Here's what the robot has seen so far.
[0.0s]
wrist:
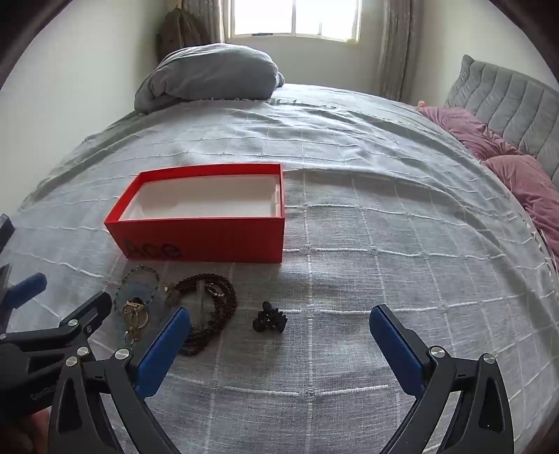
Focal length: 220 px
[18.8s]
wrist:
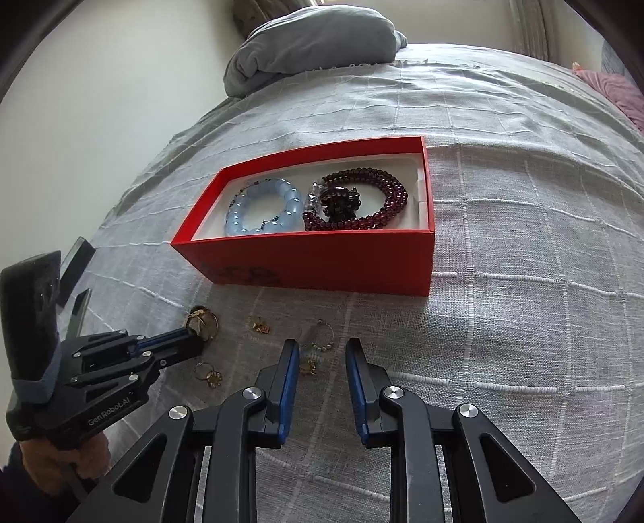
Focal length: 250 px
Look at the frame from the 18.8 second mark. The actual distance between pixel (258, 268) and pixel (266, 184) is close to 7 centimeters.
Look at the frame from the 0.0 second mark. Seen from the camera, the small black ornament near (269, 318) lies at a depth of 16 centimeters.
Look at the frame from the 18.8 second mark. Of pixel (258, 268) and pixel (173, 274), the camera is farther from pixel (173, 274).
